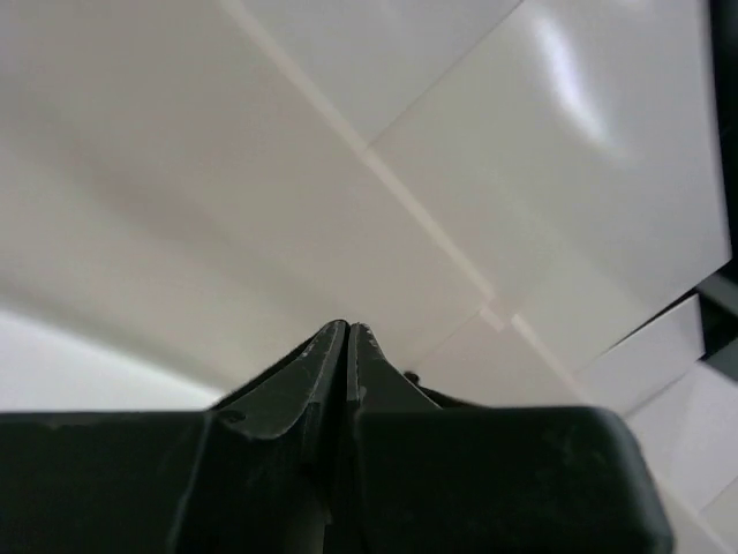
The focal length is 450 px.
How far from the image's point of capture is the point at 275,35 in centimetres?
58.9

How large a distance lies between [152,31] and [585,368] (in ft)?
4.93

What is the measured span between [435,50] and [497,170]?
0.909ft

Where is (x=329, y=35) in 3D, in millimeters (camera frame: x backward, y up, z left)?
(-614, 341, 43)

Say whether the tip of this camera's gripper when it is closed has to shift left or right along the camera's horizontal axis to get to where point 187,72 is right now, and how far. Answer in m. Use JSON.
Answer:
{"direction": "left", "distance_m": 0.219}

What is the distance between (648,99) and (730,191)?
0.56 m

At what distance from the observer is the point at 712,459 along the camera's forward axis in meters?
1.87

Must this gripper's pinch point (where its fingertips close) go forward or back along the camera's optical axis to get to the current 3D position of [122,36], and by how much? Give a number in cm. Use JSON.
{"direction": "forward", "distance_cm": 38.2}

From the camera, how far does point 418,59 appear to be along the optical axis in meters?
0.68

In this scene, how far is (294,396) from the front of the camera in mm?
85

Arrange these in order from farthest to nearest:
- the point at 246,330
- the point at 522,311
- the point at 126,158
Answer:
the point at 522,311 → the point at 246,330 → the point at 126,158

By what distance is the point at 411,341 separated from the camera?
3.585 feet

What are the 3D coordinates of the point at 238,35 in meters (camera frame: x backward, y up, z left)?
(-0.573, 0.319, 0.157)

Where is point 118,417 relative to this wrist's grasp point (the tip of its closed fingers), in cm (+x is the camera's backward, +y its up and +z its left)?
(11.5, 0.6, 1.4)

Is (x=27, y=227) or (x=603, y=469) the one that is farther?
(x=27, y=227)

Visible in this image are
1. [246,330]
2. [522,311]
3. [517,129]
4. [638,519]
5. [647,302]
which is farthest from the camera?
[647,302]

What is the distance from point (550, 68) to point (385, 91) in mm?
315

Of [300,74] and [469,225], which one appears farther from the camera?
[469,225]

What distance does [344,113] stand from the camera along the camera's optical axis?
0.69m

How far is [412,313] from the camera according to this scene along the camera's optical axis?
1.03 meters

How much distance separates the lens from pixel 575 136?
0.89 m

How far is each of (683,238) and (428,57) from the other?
3.308ft

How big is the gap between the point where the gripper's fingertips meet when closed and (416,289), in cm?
84.4

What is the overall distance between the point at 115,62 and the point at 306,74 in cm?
24.1

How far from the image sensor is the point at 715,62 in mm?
933

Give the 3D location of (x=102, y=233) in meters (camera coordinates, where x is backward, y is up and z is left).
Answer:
(-0.674, 0.075, 0.390)
